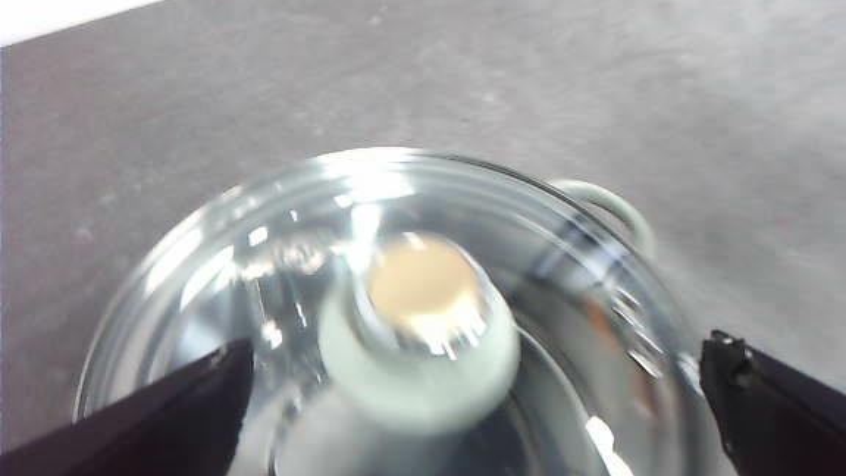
the knob @ (x=422, y=335) separation from fingertips ... 8.9 cm
claw tip to the lid @ (x=485, y=457) distance ... 24.2 cm
